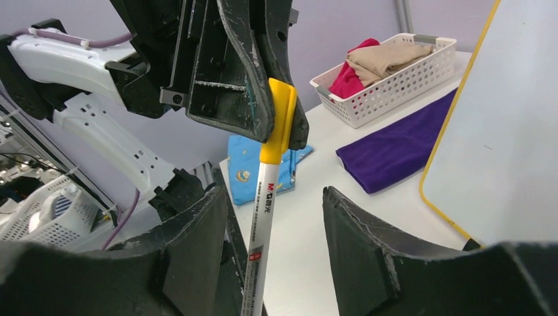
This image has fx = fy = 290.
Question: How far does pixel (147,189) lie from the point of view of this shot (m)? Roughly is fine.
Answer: 0.47m, roughly.

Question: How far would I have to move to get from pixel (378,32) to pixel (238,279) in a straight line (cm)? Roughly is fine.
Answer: Around 80cm.

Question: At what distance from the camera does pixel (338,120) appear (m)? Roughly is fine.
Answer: 0.72m.

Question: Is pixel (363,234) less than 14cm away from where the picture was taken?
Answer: Yes.

